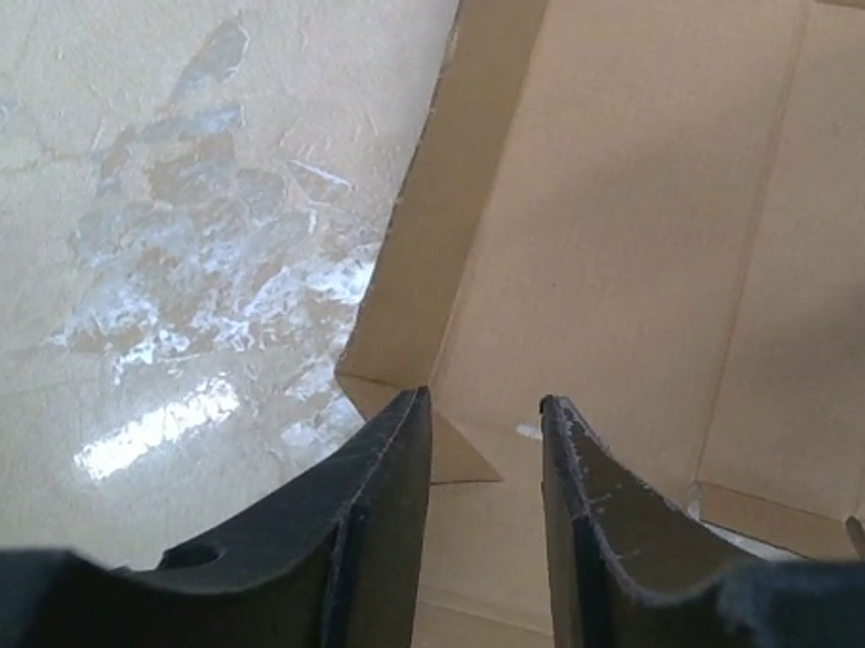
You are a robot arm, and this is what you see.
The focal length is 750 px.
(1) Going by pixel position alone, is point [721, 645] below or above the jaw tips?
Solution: below
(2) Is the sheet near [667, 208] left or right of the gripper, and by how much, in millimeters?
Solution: right: 57 millimeters
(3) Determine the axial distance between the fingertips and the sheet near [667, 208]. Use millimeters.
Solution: 107 millimeters
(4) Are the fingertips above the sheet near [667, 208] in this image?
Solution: no
